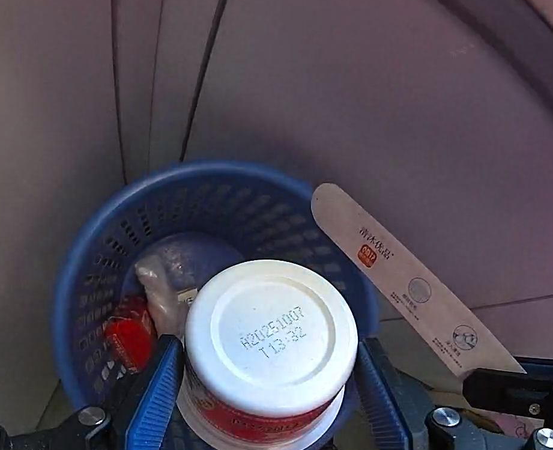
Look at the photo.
Does the camera see pixel 460,71 from a shorter distance than the red-and-white cup @ 270,334?
No
How far is the red packet @ 129,343 from where the picture was taken?
13 in
I need to know which is nearer the camera, pixel 546,187 or pixel 547,127.
Pixel 547,127
Would you say pixel 231,253 sits under 10 in away from the camera?
No
farther from camera: pixel 68,157 or pixel 425,205?
Pixel 425,205
Can you tell how far pixel 25,395 is from the camera?
14 in
